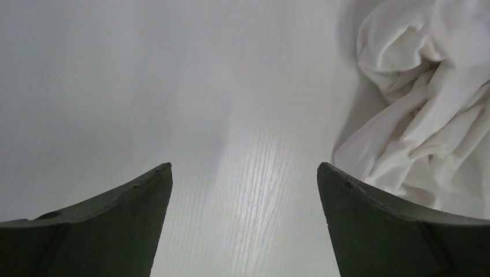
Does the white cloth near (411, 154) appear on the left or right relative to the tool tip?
Right
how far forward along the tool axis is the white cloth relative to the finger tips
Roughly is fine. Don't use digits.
Seven centimetres
